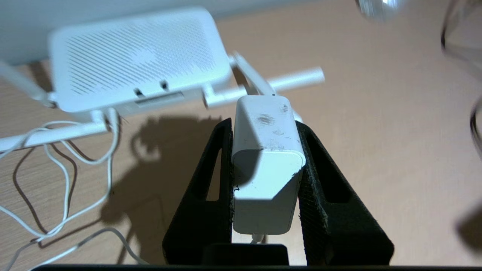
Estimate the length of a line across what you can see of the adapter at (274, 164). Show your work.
Actual size ≈ 2.8 cm
Edge pixels: (233, 164), (305, 164)
Apparent size = 305 - 233 = 72 px
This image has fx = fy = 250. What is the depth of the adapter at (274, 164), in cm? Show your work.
Depth = focal length * actual size / apparent size = 250 * 2.8 / 72 = 9.7 cm
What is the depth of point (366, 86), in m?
0.34
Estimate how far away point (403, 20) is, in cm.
39.4
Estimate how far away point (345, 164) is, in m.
0.31
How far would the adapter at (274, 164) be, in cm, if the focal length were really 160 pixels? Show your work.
Depth = focal length * actual size / apparent size = 160 * 2.8 / 72 = 6.2 cm
